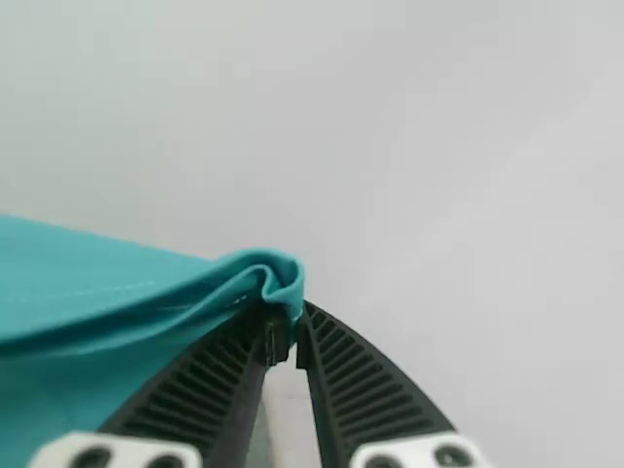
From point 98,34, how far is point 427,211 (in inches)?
14.27

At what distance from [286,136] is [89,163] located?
21.1 cm

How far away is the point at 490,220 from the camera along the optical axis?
41.8cm

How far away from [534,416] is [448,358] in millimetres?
91

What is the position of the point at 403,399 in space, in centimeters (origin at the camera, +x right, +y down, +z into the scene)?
(1.7, 3.4, 9.1)

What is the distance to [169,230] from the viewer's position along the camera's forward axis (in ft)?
1.722

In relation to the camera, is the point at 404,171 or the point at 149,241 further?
the point at 149,241

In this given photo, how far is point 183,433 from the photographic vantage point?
0.264 feet

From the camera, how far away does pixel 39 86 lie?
1.400 ft

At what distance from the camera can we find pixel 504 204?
42.1cm

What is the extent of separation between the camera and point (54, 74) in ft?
1.399

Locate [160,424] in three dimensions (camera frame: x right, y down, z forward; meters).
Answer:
(-0.029, 0.035, 0.081)

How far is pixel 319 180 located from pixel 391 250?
0.106 metres

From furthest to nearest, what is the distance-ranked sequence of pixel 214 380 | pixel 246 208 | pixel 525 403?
1. pixel 246 208
2. pixel 525 403
3. pixel 214 380

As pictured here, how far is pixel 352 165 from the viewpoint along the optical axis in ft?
1.486

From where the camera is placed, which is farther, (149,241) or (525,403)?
(149,241)

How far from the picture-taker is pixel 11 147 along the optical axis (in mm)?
439
